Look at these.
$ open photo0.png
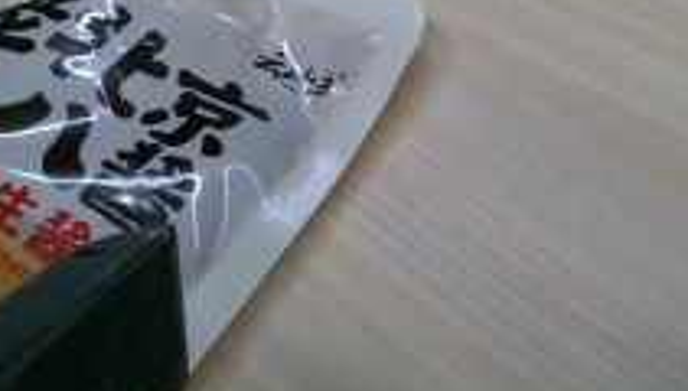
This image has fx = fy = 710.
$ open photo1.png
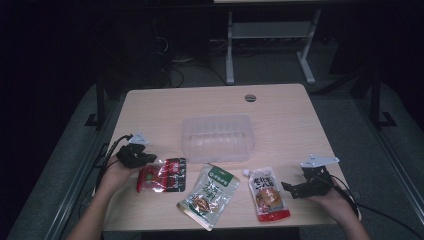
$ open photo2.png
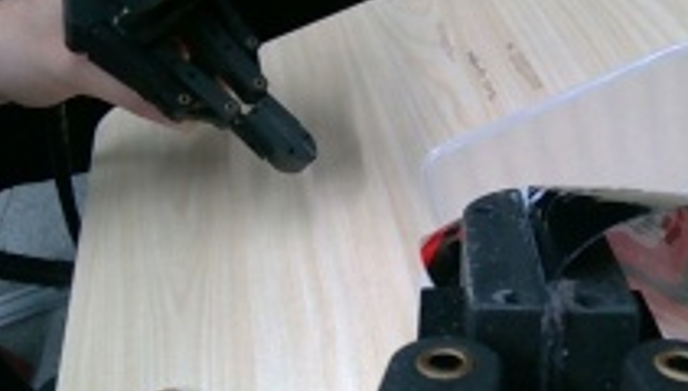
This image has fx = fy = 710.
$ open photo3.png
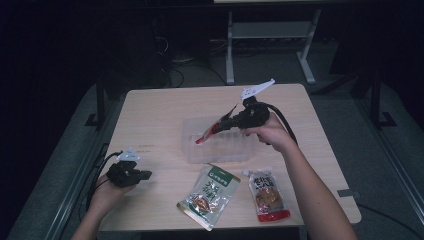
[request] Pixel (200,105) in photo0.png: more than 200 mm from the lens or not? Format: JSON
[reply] {"estimate": false}
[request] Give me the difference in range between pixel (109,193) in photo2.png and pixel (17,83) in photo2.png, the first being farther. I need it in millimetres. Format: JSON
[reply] {"estimate_mm": 84}
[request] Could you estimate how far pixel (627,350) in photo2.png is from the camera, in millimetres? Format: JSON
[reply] {"estimate_mm": 72}
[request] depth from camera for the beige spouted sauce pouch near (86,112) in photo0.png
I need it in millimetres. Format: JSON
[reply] {"estimate_mm": 131}
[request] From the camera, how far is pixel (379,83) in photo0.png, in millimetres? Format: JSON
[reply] {"estimate_mm": 138}
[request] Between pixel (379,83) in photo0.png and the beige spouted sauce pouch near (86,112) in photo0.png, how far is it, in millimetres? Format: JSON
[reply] {"estimate_mm": 52}
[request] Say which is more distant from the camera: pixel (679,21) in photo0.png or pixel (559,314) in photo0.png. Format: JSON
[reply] {"estimate": "pixel (679,21) in photo0.png"}
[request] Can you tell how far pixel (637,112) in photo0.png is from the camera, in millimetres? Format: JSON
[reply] {"estimate_mm": 132}
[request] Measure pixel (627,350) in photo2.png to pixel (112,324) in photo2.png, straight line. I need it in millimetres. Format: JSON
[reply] {"estimate_mm": 356}
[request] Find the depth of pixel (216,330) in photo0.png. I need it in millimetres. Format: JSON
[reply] {"estimate_mm": 120}
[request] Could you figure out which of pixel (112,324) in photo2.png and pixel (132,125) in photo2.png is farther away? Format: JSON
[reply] {"estimate": "pixel (132,125) in photo2.png"}
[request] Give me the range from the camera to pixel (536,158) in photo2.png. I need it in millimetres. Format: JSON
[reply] {"estimate_mm": 255}
